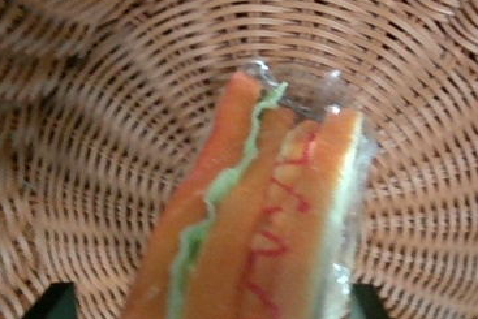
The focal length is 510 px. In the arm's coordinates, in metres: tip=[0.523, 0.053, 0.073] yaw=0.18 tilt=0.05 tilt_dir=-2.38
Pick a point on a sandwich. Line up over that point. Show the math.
Sandwich: pixel (245, 318)
Spot straight below the gripper: (217, 296)
Gap right in the image ~ 0.013 m
Gap up in the image ~ 0.019 m (measured in the arm's xy plane; from this camera angle, the point appears below the landing spot)
Image right, in the arm's axes = (cos(yaw), sin(yaw)) = (cos(0.18), sin(0.18)) = (0.984, 0.179)
Image up, in the arm's axes = (-sin(yaw), cos(yaw)) = (-0.179, 0.984)
Move = gap right * image right + gap up * image up = 0.013 * (0.984, 0.179) + 0.019 * (-0.179, 0.984) = (0.009, 0.021) m
Goal = tip + move = (0.523, 0.053) + (0.009, 0.021) = (0.532, 0.074) m
Length of the move = sqrt(0.009**2 + 0.021**2) = 0.023 m
Already lined up (within 0.02 m)? 0.023 >= 0.02, so no
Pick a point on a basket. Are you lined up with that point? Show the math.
Basket: pixel (4, 142)
Spot straight below the gripper: (217, 296)
Gap right in the image ~ -0.094 m
Gap up in the image ~ 0.041 m
Image right, in the arm's axes = (cos(yaw), sin(yaw)) = (cos(0.18), sin(0.18)) = (0.984, 0.179)
Image up, in the arm's axes = (-sin(yaw), cos(yaw)) = (-0.179, 0.984)
Move = gap right * image right + gap up * image up = -0.094 * (0.984, 0.179) + 0.041 * (-0.179, 0.984) = (-0.100, 0.024) m
Goal = tip + move = (0.523, 0.053) + (-0.100, 0.024) = (0.423, 0.077) m
Length of the move = sqrt((-0.100)**2 + 0.024**2) = 0.103 m
Lined up (within 0.02 m)? 0.103 >= 0.02, so no
